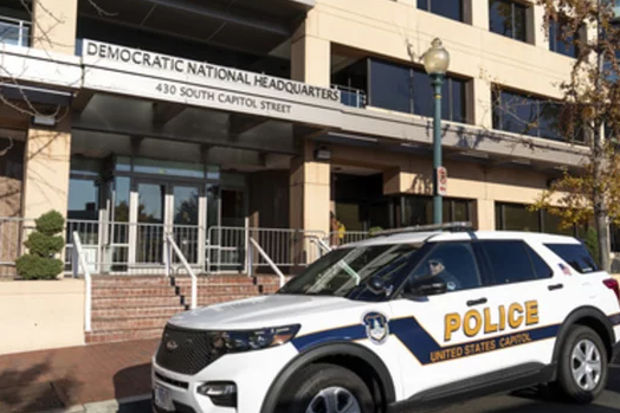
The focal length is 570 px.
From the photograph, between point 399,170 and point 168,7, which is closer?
point 168,7

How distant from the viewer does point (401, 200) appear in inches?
630

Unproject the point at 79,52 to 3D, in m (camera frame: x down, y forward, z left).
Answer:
(-3.13, 11.65, 4.69)

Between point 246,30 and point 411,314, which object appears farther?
point 246,30

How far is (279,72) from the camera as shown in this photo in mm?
16750

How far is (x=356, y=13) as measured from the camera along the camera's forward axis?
15.1 meters

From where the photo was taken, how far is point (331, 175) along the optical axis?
16.6m

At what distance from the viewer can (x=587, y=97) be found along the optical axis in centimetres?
1284

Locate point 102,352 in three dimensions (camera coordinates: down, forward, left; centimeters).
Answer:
(217, 862, 310)

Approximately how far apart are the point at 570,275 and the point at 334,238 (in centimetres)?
931

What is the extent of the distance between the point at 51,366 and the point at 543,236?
6.47 metres

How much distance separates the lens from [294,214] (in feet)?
47.9

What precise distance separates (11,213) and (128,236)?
2.52 m

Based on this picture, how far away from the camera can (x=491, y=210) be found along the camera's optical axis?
17.8 m

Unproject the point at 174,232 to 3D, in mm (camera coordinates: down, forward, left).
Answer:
(624, 13832, 3260)

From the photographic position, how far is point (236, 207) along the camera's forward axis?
16.0 m

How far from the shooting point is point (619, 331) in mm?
6199

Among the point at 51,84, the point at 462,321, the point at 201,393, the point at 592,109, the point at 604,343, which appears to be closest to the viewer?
the point at 201,393

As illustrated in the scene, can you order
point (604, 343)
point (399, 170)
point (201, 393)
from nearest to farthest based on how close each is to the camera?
point (201, 393) → point (604, 343) → point (399, 170)

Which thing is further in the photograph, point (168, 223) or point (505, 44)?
point (505, 44)

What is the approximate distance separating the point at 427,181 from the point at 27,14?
10898 mm

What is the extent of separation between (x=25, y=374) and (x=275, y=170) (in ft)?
31.0

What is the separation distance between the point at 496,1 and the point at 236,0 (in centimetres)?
932
